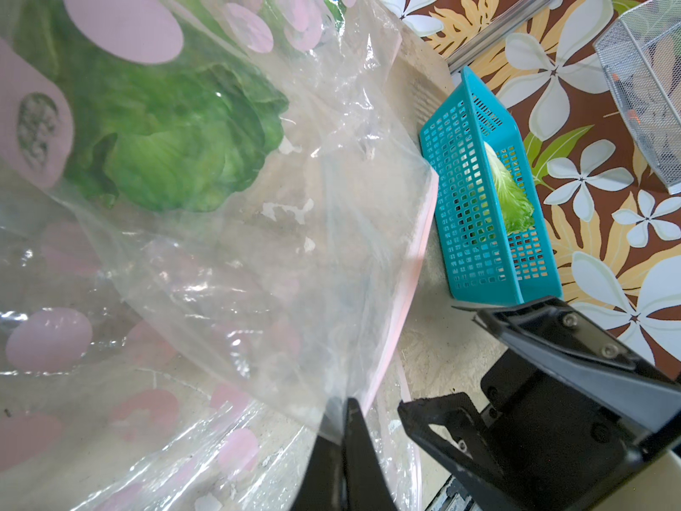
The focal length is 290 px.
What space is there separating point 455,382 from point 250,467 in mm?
306

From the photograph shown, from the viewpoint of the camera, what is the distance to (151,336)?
179mm

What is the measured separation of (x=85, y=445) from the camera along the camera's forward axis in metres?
0.15

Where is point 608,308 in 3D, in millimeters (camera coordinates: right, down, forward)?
(544, 100, 572)

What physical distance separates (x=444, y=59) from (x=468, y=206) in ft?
1.81

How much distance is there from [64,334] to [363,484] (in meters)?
0.18

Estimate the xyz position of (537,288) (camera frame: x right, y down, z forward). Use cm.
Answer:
(37.4, 5.9, 53.5)

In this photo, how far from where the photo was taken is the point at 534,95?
2.121ft

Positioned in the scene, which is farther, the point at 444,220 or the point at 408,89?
the point at 408,89

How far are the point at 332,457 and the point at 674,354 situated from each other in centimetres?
76.0

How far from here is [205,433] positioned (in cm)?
18.8

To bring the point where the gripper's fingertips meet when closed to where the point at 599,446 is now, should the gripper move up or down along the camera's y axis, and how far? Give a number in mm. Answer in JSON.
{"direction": "down", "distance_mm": 34}

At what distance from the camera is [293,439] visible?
22.7cm

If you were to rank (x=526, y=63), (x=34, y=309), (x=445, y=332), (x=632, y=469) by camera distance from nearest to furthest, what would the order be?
(x=632, y=469) → (x=34, y=309) → (x=445, y=332) → (x=526, y=63)

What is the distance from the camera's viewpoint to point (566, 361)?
0.11 meters

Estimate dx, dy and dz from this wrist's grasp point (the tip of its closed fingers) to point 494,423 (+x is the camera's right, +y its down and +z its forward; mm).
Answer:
(94, 48, 81)

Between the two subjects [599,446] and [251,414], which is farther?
[251,414]

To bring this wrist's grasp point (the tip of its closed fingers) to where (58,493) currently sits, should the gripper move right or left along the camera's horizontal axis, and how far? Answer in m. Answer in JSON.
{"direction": "left", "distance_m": 0.138}

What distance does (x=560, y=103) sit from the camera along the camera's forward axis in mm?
612

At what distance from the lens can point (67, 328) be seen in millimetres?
155

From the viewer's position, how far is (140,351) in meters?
0.17

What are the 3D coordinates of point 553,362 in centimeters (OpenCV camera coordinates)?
(8.6, 4.0, 11.4)

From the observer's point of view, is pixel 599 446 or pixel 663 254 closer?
pixel 599 446

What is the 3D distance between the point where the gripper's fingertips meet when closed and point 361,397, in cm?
2.1

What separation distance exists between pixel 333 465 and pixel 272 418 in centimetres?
17.5

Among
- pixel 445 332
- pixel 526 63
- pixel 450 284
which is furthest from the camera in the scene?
pixel 526 63

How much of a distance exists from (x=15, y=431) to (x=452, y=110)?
0.52 meters
